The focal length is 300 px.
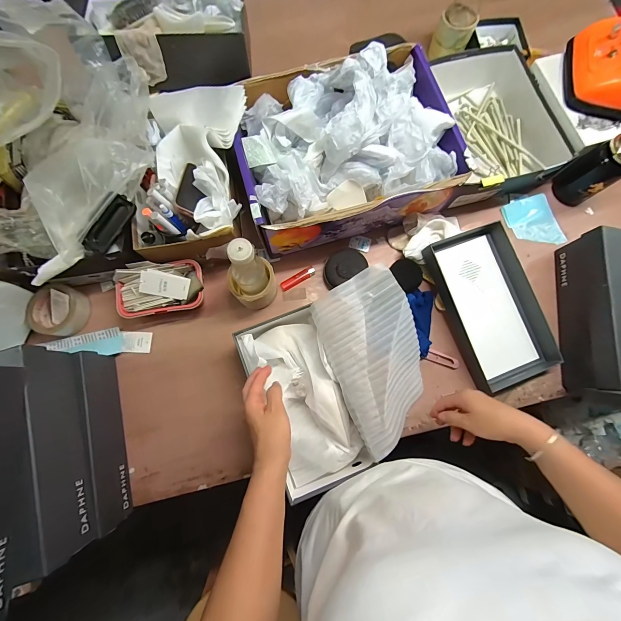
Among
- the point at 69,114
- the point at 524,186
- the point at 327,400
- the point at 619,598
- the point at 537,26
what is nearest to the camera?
the point at 619,598

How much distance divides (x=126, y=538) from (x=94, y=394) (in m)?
0.891

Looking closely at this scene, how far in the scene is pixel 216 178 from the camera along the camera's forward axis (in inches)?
21.49

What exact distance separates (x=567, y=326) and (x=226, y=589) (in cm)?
70.9

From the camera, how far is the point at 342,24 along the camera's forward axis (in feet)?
2.658

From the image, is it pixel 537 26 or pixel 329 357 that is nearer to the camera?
pixel 329 357

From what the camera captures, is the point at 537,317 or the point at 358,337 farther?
the point at 537,317

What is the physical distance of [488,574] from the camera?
0.673 ft

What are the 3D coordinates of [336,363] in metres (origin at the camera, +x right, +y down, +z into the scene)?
(0.045, 0.093, 0.517)

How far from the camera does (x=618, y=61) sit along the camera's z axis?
21.56 inches

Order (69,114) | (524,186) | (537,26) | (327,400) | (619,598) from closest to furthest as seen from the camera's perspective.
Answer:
1. (619,598)
2. (327,400)
3. (69,114)
4. (524,186)
5. (537,26)

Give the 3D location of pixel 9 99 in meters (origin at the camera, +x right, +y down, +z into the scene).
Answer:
(-0.480, -0.336, 0.474)

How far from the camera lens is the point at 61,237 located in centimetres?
51.6

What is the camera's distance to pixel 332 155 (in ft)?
1.920

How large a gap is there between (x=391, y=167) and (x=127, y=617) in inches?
63.36

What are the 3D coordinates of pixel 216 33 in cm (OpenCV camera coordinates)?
(-17.1, -50.6, 54.4)

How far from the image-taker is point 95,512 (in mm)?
462

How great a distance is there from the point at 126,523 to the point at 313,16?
1.735m

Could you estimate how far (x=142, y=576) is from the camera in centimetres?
104.2

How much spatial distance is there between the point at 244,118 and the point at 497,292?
63.9 centimetres

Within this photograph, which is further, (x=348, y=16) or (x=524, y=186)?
(x=348, y=16)

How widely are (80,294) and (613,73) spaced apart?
3.708 feet

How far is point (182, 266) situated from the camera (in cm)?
58.4
